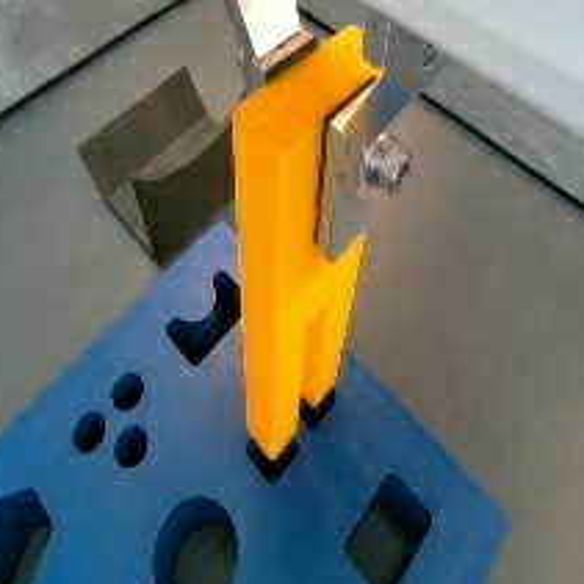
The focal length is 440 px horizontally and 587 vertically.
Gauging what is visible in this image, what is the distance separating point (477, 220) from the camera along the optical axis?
38.1cm

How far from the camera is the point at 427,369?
1.046 feet

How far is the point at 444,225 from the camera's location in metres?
0.378

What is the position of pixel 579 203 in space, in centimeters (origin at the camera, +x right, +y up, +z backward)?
(25.8, 6.0, -39.0)

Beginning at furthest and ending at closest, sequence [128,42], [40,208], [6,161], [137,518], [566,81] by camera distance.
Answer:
[128,42], [6,161], [40,208], [137,518], [566,81]

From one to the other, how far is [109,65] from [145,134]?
0.434 feet

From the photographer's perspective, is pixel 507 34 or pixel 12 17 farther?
pixel 12 17

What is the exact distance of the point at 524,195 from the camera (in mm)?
394

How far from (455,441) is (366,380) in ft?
0.274

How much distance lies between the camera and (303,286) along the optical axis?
0.147 metres

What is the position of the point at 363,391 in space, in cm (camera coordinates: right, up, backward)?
(4.2, -4.4, -25.7)

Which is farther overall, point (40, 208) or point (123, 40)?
point (123, 40)

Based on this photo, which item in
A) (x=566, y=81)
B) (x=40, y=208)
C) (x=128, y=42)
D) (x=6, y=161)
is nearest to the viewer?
(x=566, y=81)

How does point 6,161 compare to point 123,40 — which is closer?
point 6,161

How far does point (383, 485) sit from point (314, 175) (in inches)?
6.64

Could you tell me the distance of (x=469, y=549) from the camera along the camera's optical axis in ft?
0.722

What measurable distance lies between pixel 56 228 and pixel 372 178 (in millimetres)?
347

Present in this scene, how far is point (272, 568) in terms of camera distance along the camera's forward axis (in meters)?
0.215

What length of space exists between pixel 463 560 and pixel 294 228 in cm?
17.1

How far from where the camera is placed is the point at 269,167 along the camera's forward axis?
0.110 metres

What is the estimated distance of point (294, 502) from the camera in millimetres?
229

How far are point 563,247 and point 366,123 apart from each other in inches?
13.31

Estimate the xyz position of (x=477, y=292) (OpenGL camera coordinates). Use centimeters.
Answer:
(14.8, 0.0, -34.9)
